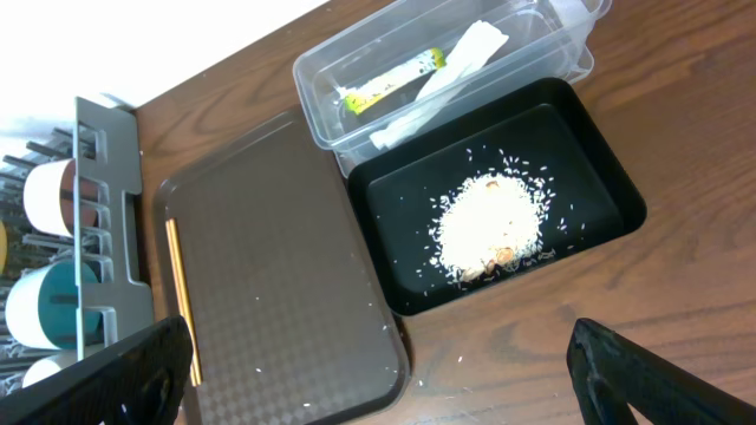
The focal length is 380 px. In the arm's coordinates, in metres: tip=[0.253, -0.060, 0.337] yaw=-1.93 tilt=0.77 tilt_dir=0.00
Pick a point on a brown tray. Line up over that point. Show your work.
Brown tray: pixel (305, 365)
Spot straight below the gripper: (479, 330)
Error right in the image: about -0.205 m
Error up in the image: about -0.043 m
Image right, in the arm's axes = (cos(yaw), sin(yaw)) = (cos(-1.93), sin(-1.93)) = (-0.352, -0.936)
Image up, in the arm's axes = (-sin(yaw), cos(yaw)) = (0.936, -0.352)
Move = error right * image right + error up * image up = -0.205 * (-0.352, -0.936) + (-0.043) * (0.936, -0.352) = (0.032, 0.207) m
New position = tip + move = (0.253, -0.060) + (0.032, 0.207) = (0.285, 0.147) m
Length of the move = sqrt(0.032^2 + 0.207^2) = 0.209 m
Lined up to begin with (within 0.02 m)? 0.209 >= 0.02, so no
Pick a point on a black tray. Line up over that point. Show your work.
Black tray: pixel (534, 124)
Spot straight below the gripper: (479, 330)
Error right in the image: about 0.078 m
Error up in the image: about 0.230 m
Image right, in the arm's axes = (cos(yaw), sin(yaw)) = (cos(-1.93), sin(-1.93)) = (-0.352, -0.936)
Image up, in the arm's axes = (-sin(yaw), cos(yaw)) = (0.936, -0.352)
Move = error right * image right + error up * image up = 0.078 * (-0.352, -0.936) + 0.230 * (0.936, -0.352) = (0.188, -0.154) m
New position = tip + move = (0.253, -0.060) + (0.188, -0.154) = (0.441, -0.214) m
Length of the move = sqrt(0.188^2 + (-0.154)^2) = 0.243 m
Lined up to begin with (within 0.02 m)? 0.243 >= 0.02, so no
